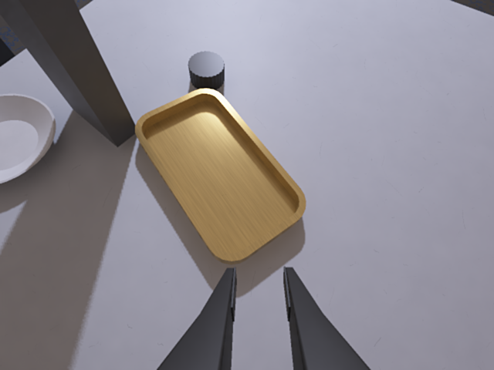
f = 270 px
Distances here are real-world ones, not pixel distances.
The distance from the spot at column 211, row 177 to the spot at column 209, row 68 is 178 millimeters.
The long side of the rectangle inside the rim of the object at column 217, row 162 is 226 millimeters.
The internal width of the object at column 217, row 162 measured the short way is 120 millimeters.
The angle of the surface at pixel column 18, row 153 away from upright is 90 deg.
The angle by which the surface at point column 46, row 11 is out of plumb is 0 deg.
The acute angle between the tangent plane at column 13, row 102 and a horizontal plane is 33 deg.
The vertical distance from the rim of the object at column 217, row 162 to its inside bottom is 17 millimeters.
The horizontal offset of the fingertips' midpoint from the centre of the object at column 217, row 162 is 163 millimeters.
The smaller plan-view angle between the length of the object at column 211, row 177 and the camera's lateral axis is 54 deg.
